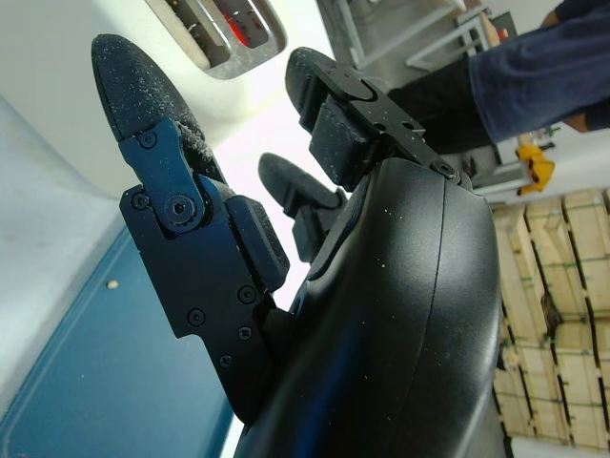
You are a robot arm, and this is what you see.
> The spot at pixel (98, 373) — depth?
About 0.203 metres.
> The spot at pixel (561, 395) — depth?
About 2.066 metres.
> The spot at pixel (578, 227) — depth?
About 2.047 metres.
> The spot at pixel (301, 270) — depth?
About 0.360 metres.
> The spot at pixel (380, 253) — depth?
About 0.062 metres.
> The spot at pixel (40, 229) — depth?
About 0.197 metres.
